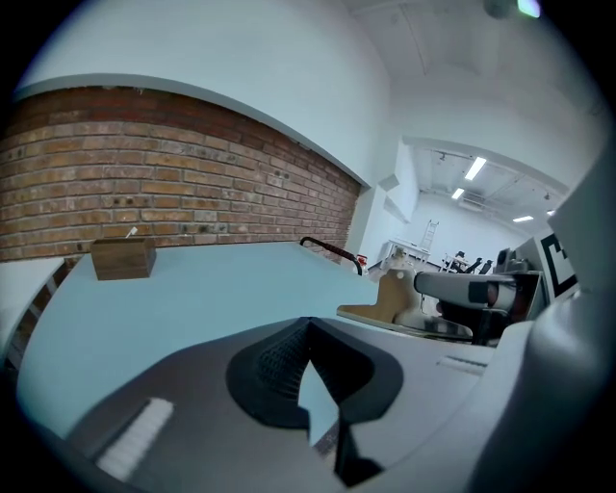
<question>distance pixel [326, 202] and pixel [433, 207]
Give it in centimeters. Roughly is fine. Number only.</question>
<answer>632</answer>
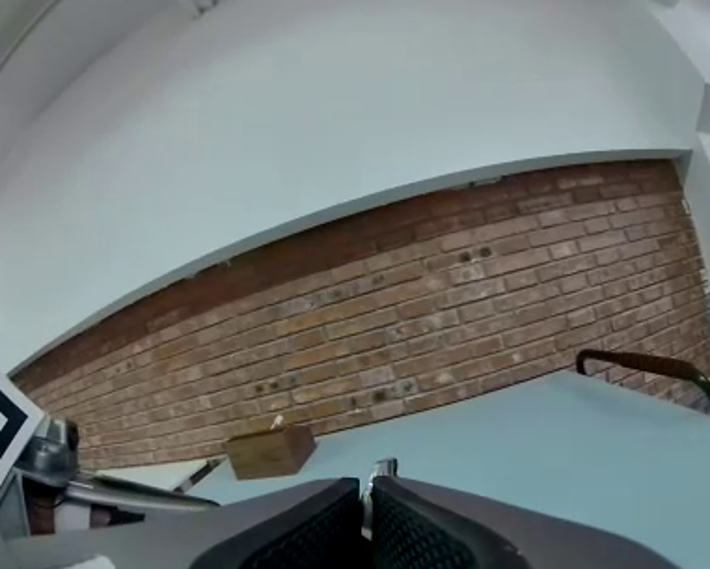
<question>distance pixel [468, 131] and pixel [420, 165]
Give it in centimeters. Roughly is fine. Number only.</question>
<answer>19</answer>
